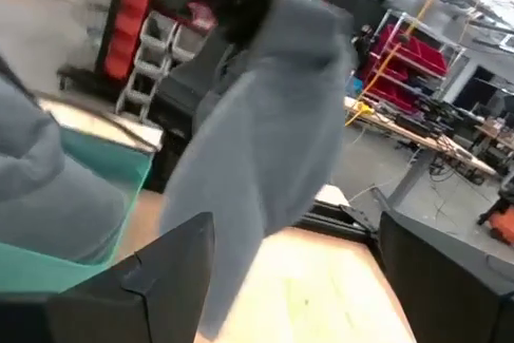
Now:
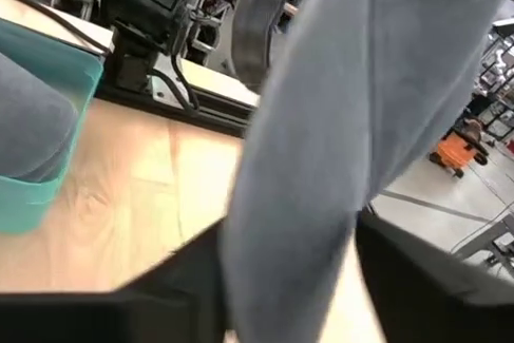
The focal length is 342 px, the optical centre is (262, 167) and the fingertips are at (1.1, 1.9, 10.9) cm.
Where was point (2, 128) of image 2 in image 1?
[70, 219]
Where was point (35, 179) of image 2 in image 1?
[89, 262]
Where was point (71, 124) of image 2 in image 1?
[122, 213]
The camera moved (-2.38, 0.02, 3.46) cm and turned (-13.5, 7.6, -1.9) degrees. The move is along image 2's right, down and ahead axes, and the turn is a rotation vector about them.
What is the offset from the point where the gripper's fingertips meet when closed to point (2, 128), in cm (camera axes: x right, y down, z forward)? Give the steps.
Match in image 1: (70, 219)
Lens distortion: small
With the camera's turn undone = (70, 219) rotated by (13.5, -7.6, 1.9) degrees = (6, 131)
Shift in x = 6 − 2 = 4 px, too small to triangulate
Estimated depth ≈ 25.2 cm
Right of the camera ≈ -19.4 cm
Down from the camera ≈ -2.9 cm
From the fingertips = (right, down, depth) − fingertips = (-19.4, -2.9, 25.2) − (1.1, 1.9, 10.9) = (-20.5, -4.8, 14.3) cm
Between the fingers? no
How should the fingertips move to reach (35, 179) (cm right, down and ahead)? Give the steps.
Match in image 1: (89, 262)
Lens distortion: small
With the camera's turn undone = (89, 262) rotated by (13.5, -7.6, 1.9) degrees = (33, 176)
Shift in y = 176 − 179 = -3 px, too small to triangulate
Estimated depth ≈ 25.6 cm
Right of the camera ≈ -17.2 cm
Down from the camera ≈ 1.0 cm
From the fingertips = (right, down, depth) − fingertips = (-17.2, 1.0, 25.6) − (1.1, 1.9, 10.9) = (-18.3, -0.9, 14.7) cm
Between the fingers? no
